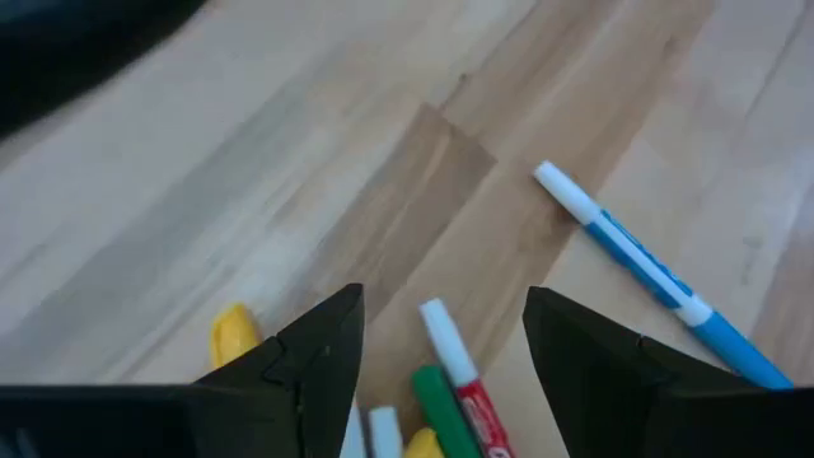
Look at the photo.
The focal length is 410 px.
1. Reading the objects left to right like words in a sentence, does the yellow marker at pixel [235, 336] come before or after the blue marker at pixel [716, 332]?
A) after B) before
B
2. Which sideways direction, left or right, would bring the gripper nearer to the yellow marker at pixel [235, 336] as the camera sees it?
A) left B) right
A
